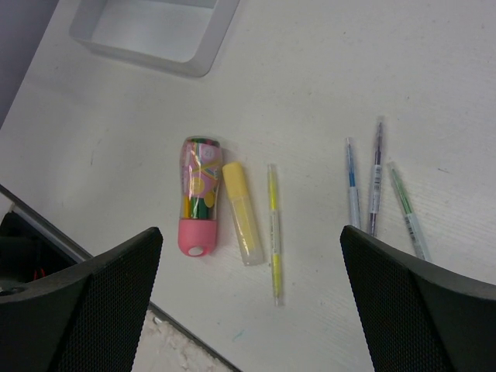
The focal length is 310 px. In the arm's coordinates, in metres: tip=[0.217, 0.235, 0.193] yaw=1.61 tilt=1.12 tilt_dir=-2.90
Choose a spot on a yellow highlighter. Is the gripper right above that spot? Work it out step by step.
Yellow highlighter: pixel (242, 213)
Spot straight below the gripper: (322, 241)
Error right in the image ≈ -0.084 m
Error up in the image ≈ 0.031 m
Image right, in the arm's axes = (cos(yaw), sin(yaw)) = (cos(1.61), sin(1.61)) = (-0.039, 0.999)
Image up, in the arm's axes = (-sin(yaw), cos(yaw)) = (-0.999, -0.039)
Move = error right · image right + error up · image up = -0.084 · (-0.039, 0.999) + 0.031 · (-0.999, -0.039) = (-0.028, -0.085) m
Target = tip + move = (0.217, 0.235) + (-0.028, -0.085) = (0.189, 0.150) m
Length of the move = √((-0.028)² + (-0.085)²) = 0.089 m
Lined up (within 0.02 m)? 0.089 ≥ 0.02, so no
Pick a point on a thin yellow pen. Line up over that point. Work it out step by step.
Thin yellow pen: pixel (273, 232)
Spot straight below the gripper: (322, 241)
Error right in the image ≈ -0.051 m
Error up in the image ≈ 0.010 m
Image right, in the arm's axes = (cos(yaw), sin(yaw)) = (cos(1.61), sin(1.61)) = (-0.039, 0.999)
Image up, in the arm's axes = (-sin(yaw), cos(yaw)) = (-0.999, -0.039)
Move = error right · image right + error up · image up = -0.051 · (-0.039, 0.999) + 0.010 · (-0.999, -0.039) = (-0.008, -0.051) m
Target = tip + move = (0.217, 0.235) + (-0.008, -0.051) = (0.209, 0.184) m
Length of the move = √((-0.008)² + (-0.051)²) = 0.052 m
Lined up already (within 0.02 m)? 0.052 ≥ 0.02, so no
